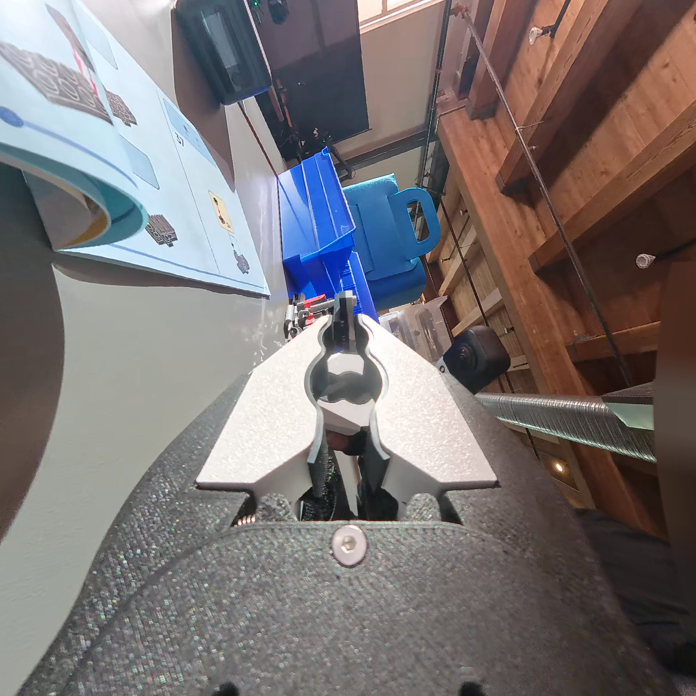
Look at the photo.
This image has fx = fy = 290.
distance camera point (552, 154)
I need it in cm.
329.8
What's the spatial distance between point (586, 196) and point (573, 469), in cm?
318.8
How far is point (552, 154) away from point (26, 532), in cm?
459.0
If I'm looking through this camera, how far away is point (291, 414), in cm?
8.1
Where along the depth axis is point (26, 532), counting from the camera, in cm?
6.4
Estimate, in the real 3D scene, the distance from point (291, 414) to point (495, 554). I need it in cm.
5.4
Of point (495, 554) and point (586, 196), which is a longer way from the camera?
point (586, 196)
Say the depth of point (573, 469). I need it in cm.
366.7
